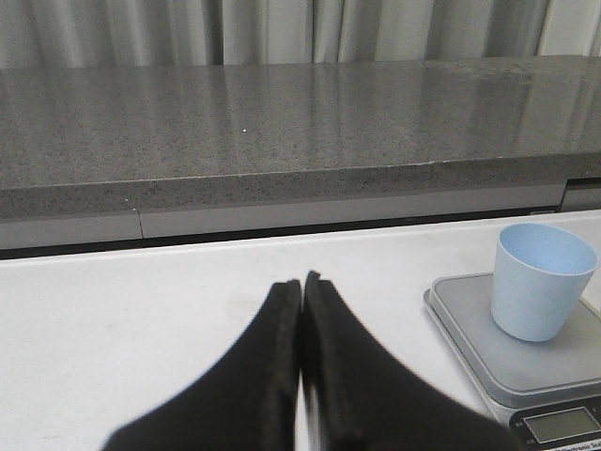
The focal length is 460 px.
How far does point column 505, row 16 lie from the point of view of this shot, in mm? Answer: 1180
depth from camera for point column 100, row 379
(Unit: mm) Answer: 409
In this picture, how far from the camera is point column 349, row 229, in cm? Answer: 63.7
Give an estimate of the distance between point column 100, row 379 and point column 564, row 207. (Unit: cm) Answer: 64.6
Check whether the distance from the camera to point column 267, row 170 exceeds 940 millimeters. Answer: No
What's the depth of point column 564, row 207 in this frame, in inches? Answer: 26.9
